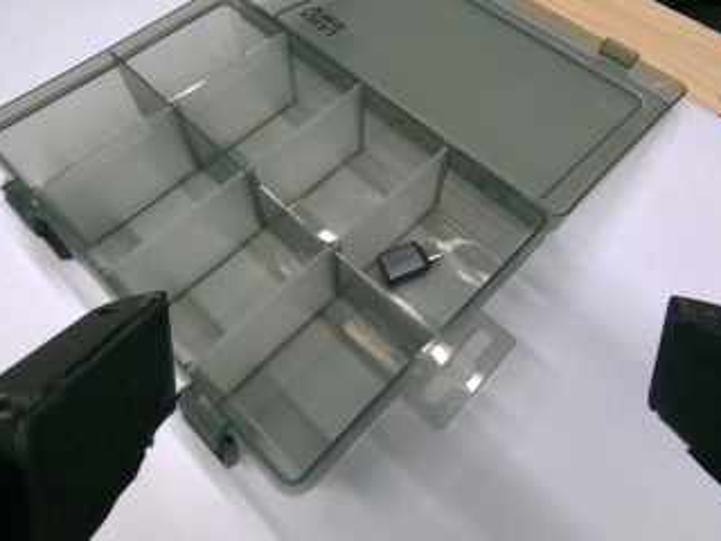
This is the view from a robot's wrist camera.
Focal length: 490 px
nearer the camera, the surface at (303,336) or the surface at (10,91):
the surface at (303,336)
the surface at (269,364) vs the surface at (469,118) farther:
the surface at (469,118)
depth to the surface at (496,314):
0.207 meters
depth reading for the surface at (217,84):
0.214 meters
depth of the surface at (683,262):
0.217 meters
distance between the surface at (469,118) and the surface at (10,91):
0.249 meters
